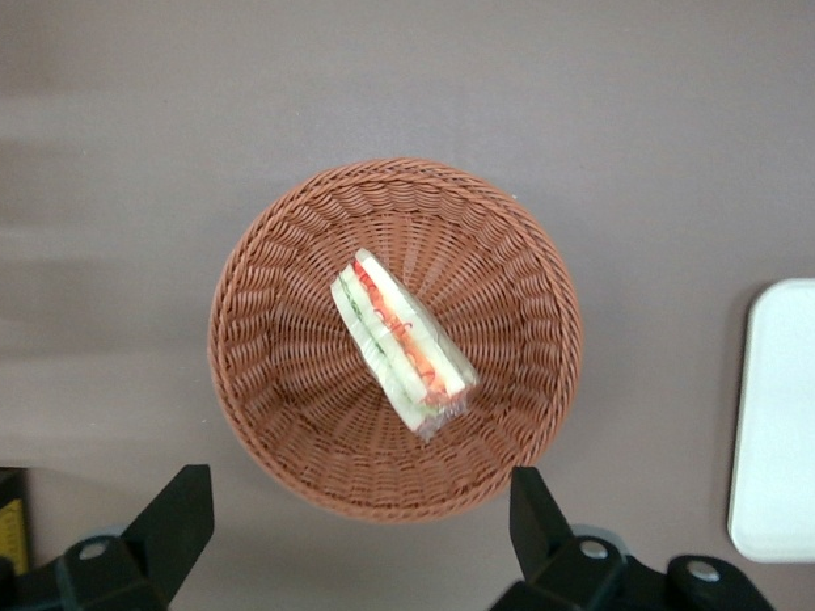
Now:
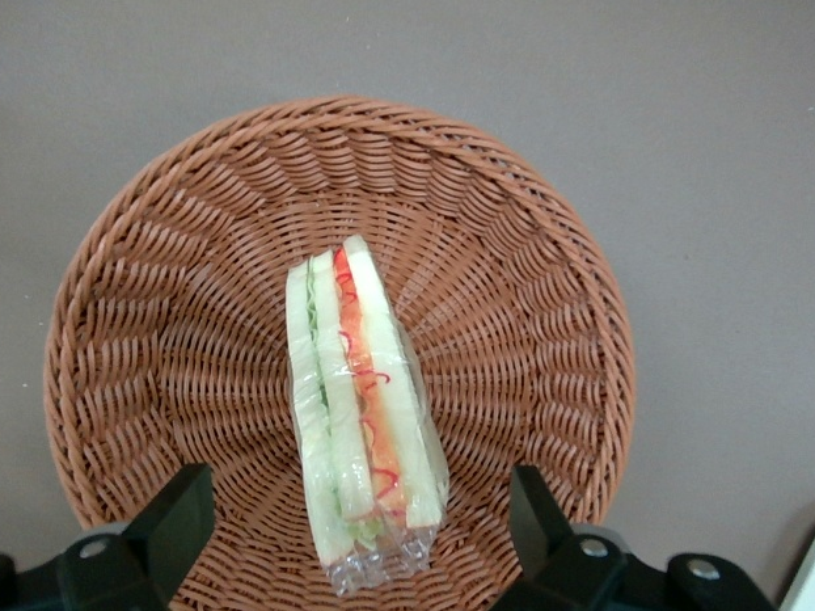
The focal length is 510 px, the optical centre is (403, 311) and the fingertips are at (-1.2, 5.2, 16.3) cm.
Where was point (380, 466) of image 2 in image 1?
[423, 371]
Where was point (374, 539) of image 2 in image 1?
[434, 409]
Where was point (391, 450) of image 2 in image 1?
[425, 360]
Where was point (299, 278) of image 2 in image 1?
[338, 289]
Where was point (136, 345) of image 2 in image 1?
[260, 368]
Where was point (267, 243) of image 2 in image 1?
[310, 275]
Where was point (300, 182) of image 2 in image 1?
[314, 230]
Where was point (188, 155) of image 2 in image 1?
[246, 246]
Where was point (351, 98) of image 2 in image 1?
[325, 171]
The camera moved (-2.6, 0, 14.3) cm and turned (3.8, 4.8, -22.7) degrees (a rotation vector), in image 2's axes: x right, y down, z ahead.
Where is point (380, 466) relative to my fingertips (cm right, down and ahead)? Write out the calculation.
In image 1: (423, 371)
Lens distortion: small
With the camera's turn undone = (423, 371) rotated by (-3.8, -4.8, 22.7) degrees = (350, 400)
Disparity in y = 400 - 466 = -66 px
Pixels from centre = 400 - 311 = 89 px
Depth = (focal length × move down - pixels from centre × move ahead) / disparity = (510 × 0 - 89 × 14.3) / (-66) = (0 - 1272.7) / (-66) = -1272.7 / (-66) = 19.3 cm
Right of the camera = (x - centre x) × depth / focal length = (380 - 403) × 19.3 / 510 = -0.9 cm
Down from the camera = (y - centre y) × depth / focal length = (466 - 311) × 19.3 / 510 = 5.9 cm
Offset = (right, down, depth) - fingertips = (-0.9, 5.9, 19.3) - (-1.2, 5.2, 16.3) = (0.3, 0.7, 3.0) cm
Would closing now pinch that exact spot? no
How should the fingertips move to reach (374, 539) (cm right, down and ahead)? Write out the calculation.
In image 1: (434, 409)
Lens distortion: small
With the camera's turn undone = (434, 409) rotated by (-3.8, -4.8, 22.7) degrees = (345, 440)
Disparity in y = 440 - 539 = -99 px
Pixels from centre = 440 - 311 = 129 px
Depth = (focal length × move down - pixels from centre × move ahead) / disparity = (510 × 0 - 129 × 14.3) / (-99) = (0 - 1844.7) / (-99) = -1844.7 / (-99) = 18.6 cm
Right of the camera = (x - centre x) × depth / focal length = (374 - 403) × 18.6 / 510 = -1.1 cm
Down from the camera = (y - centre y) × depth / focal length = (539 - 311) × 18.6 / 510 = 8.3 cm
Offset = (right, down, depth) - fingertips = (-1.1, 8.3, 18.6) - (-1.2, 5.2, 16.3) = (0.1, 3.1, 2.3) cm
Would closing now pinch that exact spot? no
